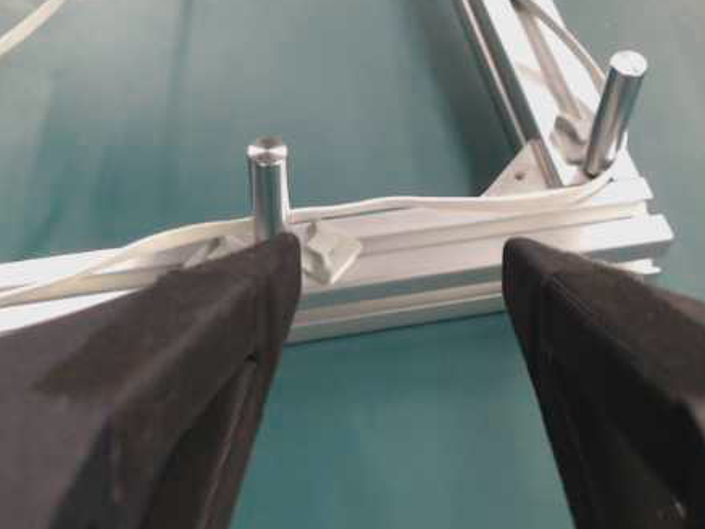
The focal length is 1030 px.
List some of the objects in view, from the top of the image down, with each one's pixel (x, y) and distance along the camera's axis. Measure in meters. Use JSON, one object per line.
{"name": "silver metal peg", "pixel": [626, 71], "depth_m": 0.337}
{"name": "silver metal peg", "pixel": [266, 157], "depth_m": 0.305}
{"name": "white cable clip", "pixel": [225, 245], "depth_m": 0.346}
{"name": "white cable clip", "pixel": [328, 252], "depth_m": 0.344}

